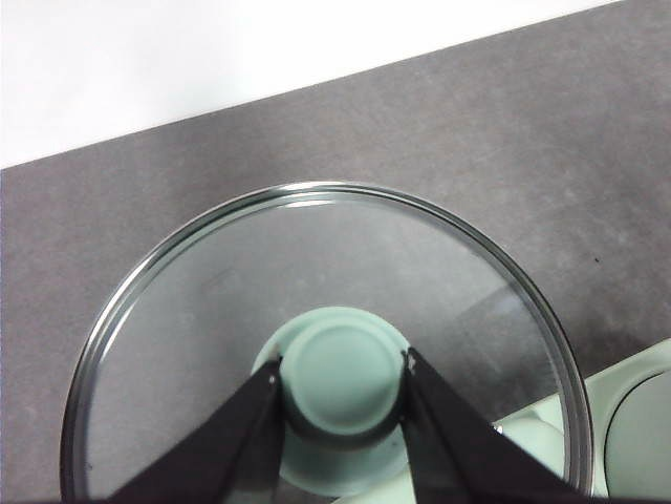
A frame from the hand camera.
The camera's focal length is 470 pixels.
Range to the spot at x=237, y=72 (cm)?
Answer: about 46.0 centimetres
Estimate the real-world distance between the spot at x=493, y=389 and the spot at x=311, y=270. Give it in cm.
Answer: about 17.7 centimetres
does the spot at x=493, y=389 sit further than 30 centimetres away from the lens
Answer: yes
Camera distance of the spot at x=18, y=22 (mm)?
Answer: about 337 millimetres
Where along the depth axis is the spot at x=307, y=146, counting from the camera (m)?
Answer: about 0.479 metres
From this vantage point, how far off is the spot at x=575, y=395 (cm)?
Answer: about 14.6 centimetres
